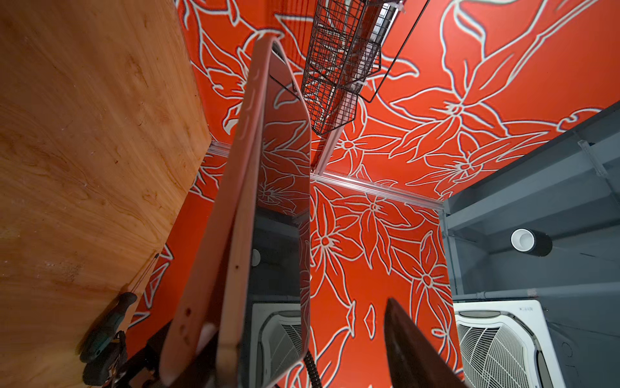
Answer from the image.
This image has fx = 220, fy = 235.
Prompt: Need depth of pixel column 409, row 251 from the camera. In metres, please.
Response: Depth: 0.808 m.

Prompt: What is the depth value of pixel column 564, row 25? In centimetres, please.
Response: It's roughly 37.7 cm from the lens.

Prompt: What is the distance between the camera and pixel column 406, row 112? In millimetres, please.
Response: It's about 570 mm away.

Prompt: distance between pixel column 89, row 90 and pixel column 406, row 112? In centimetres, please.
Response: 61.1 cm

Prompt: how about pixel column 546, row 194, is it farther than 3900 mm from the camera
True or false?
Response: False

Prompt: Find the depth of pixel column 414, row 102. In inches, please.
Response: Looks like 21.5 in.

